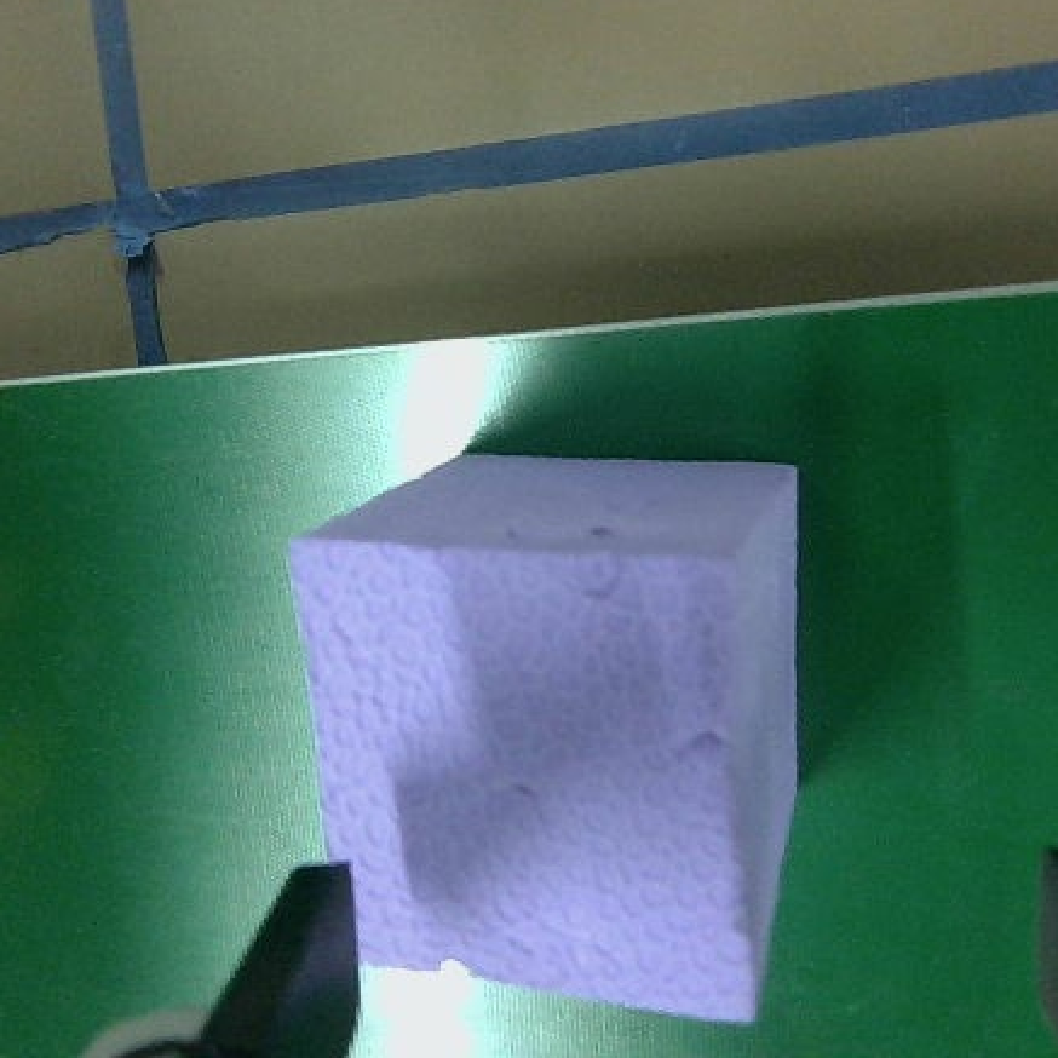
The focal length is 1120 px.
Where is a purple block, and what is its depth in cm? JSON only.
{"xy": [567, 720], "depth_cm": 14.5}
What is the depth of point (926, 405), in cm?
17.4
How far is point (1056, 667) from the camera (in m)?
0.176
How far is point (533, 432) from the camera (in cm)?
18.9
